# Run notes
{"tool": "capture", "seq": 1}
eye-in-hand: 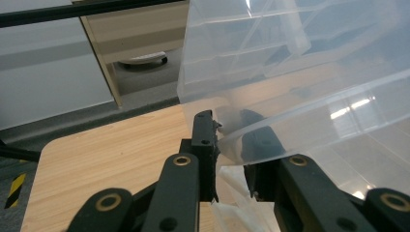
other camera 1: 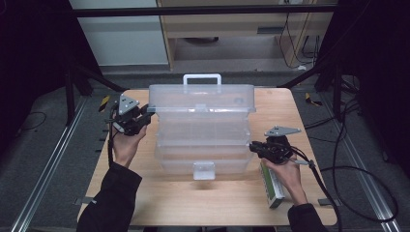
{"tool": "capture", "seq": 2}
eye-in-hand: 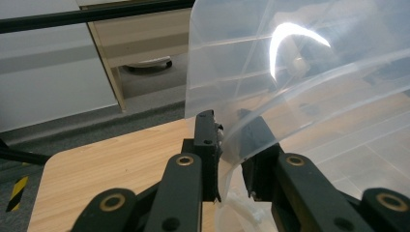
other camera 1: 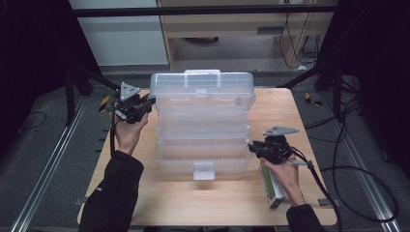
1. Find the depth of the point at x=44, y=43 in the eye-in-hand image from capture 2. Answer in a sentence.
The depth of the point at x=44, y=43 in the eye-in-hand image from capture 2 is 105.5 cm.
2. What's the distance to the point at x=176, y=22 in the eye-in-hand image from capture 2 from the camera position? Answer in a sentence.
The point at x=176, y=22 in the eye-in-hand image from capture 2 appears at a camera distance of 128.0 cm.
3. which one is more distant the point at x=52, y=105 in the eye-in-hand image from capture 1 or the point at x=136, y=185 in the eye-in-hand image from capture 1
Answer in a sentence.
Given the point at x=52, y=105 in the eye-in-hand image from capture 1 and the point at x=136, y=185 in the eye-in-hand image from capture 1, the farther one from the lens is the point at x=52, y=105 in the eye-in-hand image from capture 1.
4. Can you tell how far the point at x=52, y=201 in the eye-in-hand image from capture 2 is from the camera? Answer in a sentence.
The camera depth at the point at x=52, y=201 in the eye-in-hand image from capture 2 is 32.8 cm.
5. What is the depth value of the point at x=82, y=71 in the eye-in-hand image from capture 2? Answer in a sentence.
The picture puts the point at x=82, y=71 in the eye-in-hand image from capture 2 at a depth of 120.1 cm.
